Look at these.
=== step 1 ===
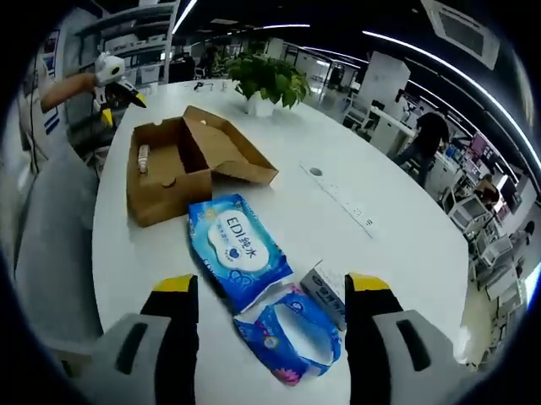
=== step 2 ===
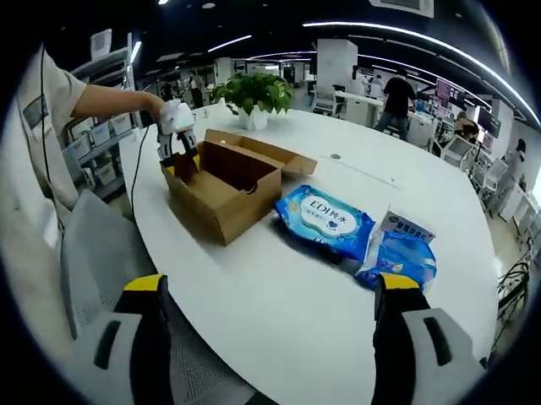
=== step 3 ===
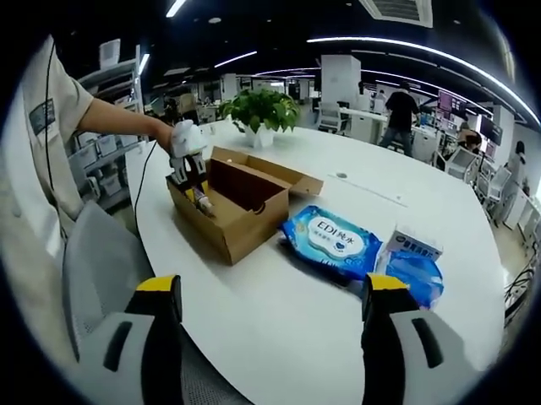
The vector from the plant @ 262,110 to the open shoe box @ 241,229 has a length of 62 cm.
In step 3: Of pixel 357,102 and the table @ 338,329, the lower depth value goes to the table @ 338,329.
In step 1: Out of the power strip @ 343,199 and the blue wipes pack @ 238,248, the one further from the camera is the power strip.
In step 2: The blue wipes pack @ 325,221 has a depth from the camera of 29 cm.
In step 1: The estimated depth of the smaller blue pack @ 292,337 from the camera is 15 cm.
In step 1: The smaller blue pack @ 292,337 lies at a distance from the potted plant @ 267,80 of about 77 cm.
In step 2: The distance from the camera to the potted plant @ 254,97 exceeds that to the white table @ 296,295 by 45 cm.
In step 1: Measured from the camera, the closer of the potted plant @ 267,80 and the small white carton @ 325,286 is the small white carton.
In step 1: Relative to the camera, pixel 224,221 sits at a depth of 28 cm.
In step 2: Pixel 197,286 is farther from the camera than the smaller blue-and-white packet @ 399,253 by 3 cm.
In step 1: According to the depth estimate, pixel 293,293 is 21 cm from the camera.
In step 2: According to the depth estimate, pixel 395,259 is 21 cm from the camera.
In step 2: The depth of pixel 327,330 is 18 cm.
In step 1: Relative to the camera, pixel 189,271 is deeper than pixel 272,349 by 9 cm.
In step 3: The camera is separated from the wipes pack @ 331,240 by 29 cm.
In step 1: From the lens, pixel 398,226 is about 41 cm away.
